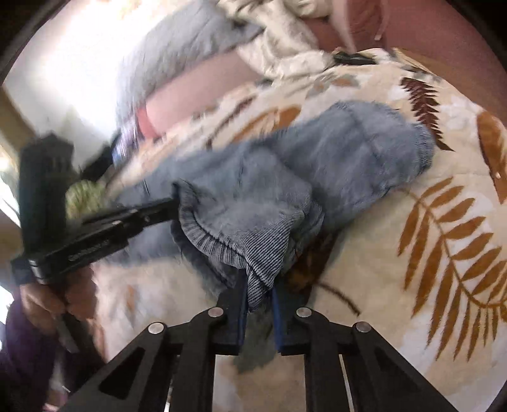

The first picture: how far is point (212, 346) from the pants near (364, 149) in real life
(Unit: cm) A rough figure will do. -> 16 centimetres
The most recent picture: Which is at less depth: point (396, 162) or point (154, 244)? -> point (396, 162)
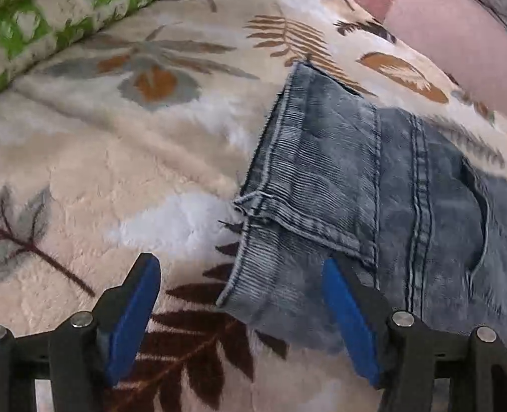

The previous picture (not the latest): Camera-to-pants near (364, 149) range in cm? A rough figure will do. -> 13 centimetres
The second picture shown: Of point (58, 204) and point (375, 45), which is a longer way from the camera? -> point (375, 45)
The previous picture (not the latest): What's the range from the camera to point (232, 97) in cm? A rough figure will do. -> 49 centimetres
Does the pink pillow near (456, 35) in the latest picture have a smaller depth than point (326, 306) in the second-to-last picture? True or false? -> false
